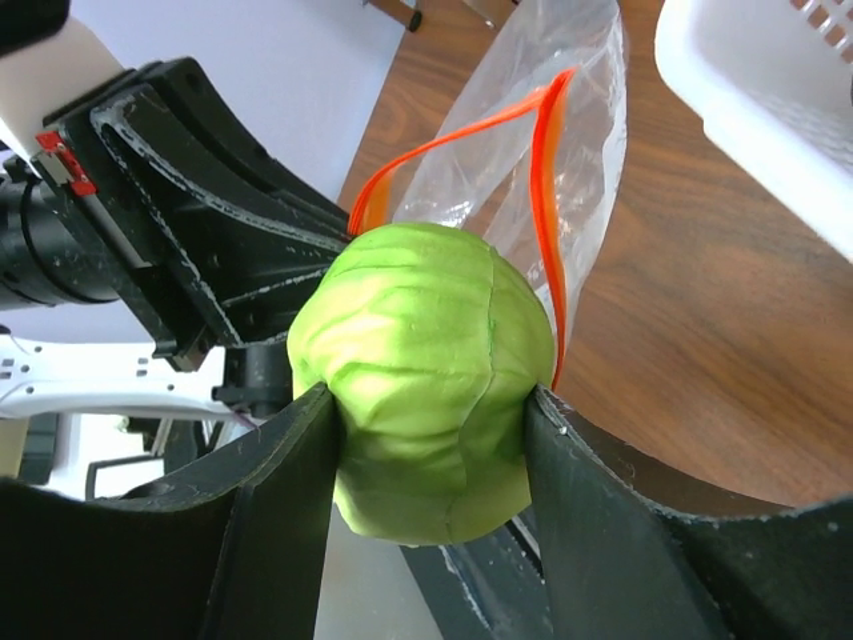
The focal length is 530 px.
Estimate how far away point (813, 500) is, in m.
0.235
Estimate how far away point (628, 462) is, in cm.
8.8
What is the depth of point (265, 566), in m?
0.082
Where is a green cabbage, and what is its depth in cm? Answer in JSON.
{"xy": [420, 362], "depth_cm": 11.9}
